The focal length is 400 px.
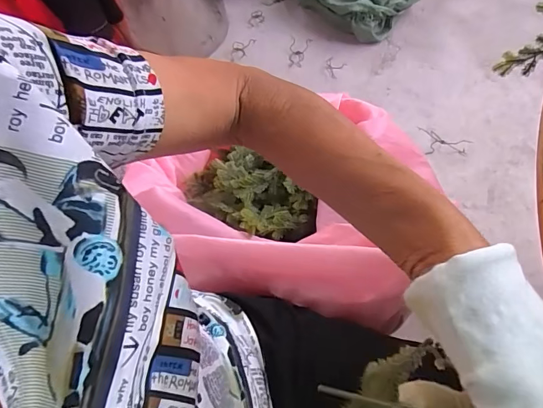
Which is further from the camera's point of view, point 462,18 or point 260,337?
point 462,18

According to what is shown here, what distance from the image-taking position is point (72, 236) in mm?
198

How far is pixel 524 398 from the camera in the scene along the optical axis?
14.4 cm

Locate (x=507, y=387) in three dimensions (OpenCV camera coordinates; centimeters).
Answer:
(8.9, 6.8, 14.6)

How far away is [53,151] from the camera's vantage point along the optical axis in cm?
19.1

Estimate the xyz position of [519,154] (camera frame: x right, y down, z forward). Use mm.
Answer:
(750, -147, 1099)

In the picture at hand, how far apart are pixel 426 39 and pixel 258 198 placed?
1154 mm

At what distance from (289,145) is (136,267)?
116 mm

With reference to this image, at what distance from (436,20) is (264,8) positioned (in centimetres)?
72.1

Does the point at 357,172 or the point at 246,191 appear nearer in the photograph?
the point at 357,172

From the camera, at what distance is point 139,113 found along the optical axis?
0.235 meters

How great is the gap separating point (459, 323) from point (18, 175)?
19.9cm

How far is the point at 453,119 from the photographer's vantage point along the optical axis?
125.9 centimetres

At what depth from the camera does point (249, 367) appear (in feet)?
1.382

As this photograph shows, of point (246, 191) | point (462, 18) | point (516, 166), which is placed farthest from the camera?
point (462, 18)

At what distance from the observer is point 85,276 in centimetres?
20.0

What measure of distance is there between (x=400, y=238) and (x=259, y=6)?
5.472 feet

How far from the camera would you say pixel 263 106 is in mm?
274

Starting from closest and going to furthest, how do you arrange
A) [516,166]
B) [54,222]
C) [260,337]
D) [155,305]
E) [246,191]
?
[54,222] → [155,305] → [260,337] → [246,191] → [516,166]

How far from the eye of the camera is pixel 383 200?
21.4 centimetres

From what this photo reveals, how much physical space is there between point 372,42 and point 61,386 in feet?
4.917

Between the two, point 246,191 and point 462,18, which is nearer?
point 246,191

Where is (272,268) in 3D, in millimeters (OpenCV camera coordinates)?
(5, 81, 532)
